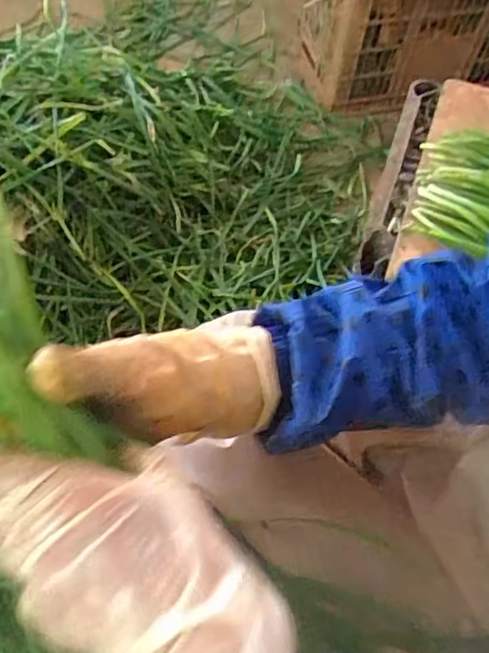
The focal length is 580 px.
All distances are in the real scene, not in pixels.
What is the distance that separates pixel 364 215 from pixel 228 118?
31.6 cm

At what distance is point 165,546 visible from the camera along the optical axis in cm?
21.3

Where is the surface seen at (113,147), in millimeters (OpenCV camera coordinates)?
(-202, -266, 922)

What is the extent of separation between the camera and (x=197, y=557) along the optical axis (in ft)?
0.702

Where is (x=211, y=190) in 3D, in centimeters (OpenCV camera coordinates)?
(-6.0, -22.9, 105.3)

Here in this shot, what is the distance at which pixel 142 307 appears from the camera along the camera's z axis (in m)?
0.884

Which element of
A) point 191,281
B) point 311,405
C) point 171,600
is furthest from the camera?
point 191,281

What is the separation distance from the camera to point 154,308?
35.07 inches

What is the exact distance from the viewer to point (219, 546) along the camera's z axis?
224 mm

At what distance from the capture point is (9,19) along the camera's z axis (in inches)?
59.50

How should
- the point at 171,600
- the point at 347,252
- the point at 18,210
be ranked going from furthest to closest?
the point at 347,252 → the point at 18,210 → the point at 171,600

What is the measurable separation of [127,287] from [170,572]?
71.7 cm

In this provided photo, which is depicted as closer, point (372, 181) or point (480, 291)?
point (480, 291)

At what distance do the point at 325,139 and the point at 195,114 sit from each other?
28.0 cm

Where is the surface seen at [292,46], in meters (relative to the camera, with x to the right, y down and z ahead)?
(0.102, -0.625, 1.449)

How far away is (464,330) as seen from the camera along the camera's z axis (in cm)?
34.2

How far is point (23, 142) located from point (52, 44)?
296mm

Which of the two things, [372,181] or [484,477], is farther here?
[372,181]

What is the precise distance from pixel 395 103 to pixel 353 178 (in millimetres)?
242

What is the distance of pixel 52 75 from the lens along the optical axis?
3.140 feet

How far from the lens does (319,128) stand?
1.268m

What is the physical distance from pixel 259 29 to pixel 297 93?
270 millimetres

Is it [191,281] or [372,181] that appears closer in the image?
[191,281]
